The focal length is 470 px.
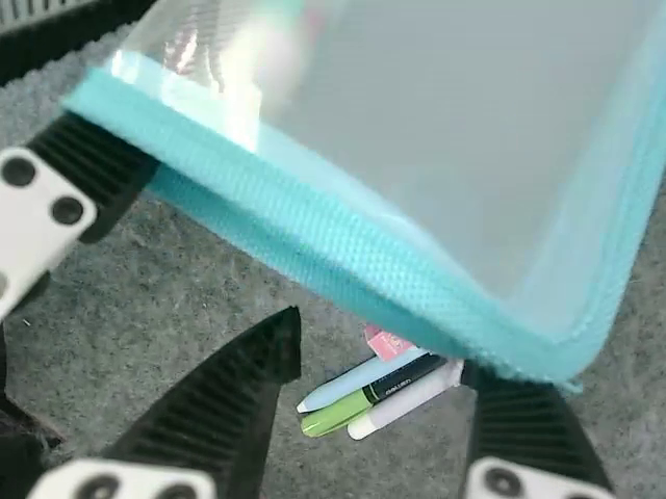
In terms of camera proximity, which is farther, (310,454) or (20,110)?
(310,454)

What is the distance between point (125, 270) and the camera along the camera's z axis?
9.14 inches

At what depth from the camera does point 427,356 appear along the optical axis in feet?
0.805

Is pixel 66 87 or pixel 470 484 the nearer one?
pixel 470 484

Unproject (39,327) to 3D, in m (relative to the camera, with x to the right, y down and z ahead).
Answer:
(-0.155, 0.040, 0.240)

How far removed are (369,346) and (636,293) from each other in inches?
5.59

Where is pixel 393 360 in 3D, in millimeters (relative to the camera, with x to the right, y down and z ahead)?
(26, 57, 241)

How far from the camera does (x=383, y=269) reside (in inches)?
3.51

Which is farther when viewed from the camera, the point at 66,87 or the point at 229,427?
the point at 66,87

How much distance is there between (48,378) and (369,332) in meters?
0.172

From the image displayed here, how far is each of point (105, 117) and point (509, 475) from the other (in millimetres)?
106

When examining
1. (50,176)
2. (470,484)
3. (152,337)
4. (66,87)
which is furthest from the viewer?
(152,337)

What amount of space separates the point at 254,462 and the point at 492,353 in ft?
0.171

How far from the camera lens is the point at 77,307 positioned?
0.780ft

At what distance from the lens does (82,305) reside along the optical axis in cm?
23.7

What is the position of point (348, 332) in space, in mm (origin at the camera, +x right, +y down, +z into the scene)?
(3, 43, 245)

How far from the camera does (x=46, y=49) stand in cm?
11.8

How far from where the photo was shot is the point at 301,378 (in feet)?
0.826

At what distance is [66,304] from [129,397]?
6.0 cm

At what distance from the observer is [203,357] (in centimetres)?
24.7

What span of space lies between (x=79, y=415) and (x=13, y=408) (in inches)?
1.41

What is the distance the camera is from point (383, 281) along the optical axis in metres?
0.090

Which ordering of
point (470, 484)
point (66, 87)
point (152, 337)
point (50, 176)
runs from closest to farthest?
point (470, 484)
point (50, 176)
point (66, 87)
point (152, 337)
